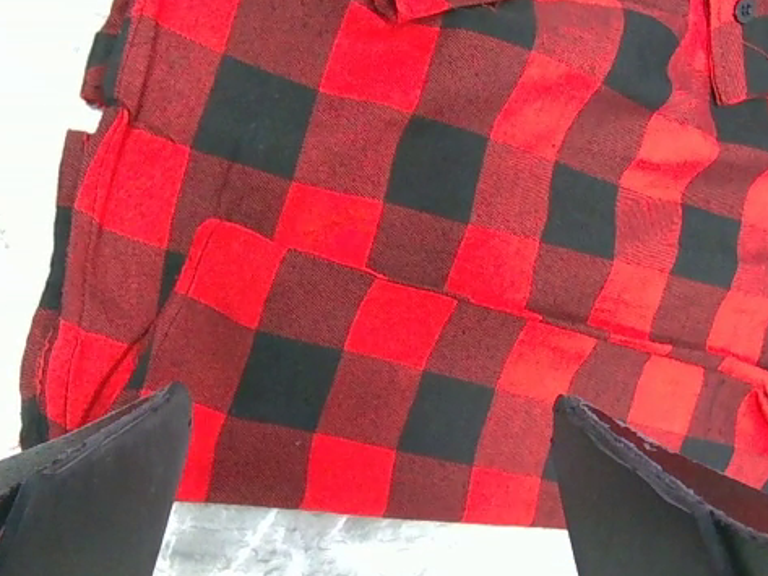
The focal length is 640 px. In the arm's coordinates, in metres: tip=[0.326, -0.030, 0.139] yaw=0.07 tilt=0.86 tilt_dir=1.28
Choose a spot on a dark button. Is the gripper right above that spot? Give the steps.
Dark button: pixel (744, 8)
Going straight down, the gripper lands at: (271, 347)
Error right in the image ≈ 0.240 m
Error up in the image ≈ 0.168 m
Image right, in the arm's axes = (cos(yaw), sin(yaw)) = (cos(0.07), sin(0.07)) = (0.998, 0.070)
Image up, in the arm's axes = (-sin(yaw), cos(yaw)) = (-0.070, 0.998)
Move = error right × image right + error up × image up = 0.240 × (0.998, 0.070) + 0.168 × (-0.070, 0.998) = (0.228, 0.184) m
New position = tip + move = (0.326, -0.030) + (0.228, 0.184) = (0.554, 0.154) m
Distance to move = √(0.228² + 0.184²) = 0.293 m
Lined up (within 0.02 m)? 0.293 ≥ 0.02, so no
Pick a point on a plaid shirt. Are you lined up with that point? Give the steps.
Plaid shirt: pixel (401, 192)
Going straight down, the gripper lands at: (271, 347)
Error right in the image ≈ 0.055 m
Error up in the image ≈ 0.065 m
Image right, in the arm's axes = (cos(yaw), sin(yaw)) = (cos(0.07), sin(0.07)) = (0.998, 0.070)
Image up, in the arm's axes = (-sin(yaw), cos(yaw)) = (-0.070, 0.998)
Move = error right × image right + error up × image up = 0.055 × (0.998, 0.070) + 0.065 × (-0.070, 0.998) = (0.050, 0.069) m
New position = tip + move = (0.326, -0.030) + (0.050, 0.069) = (0.376, 0.039) m
Distance to move = √(0.050² + 0.069²) = 0.085 m
Lined up (within 0.02 m)? 0.085 ≥ 0.02, so no
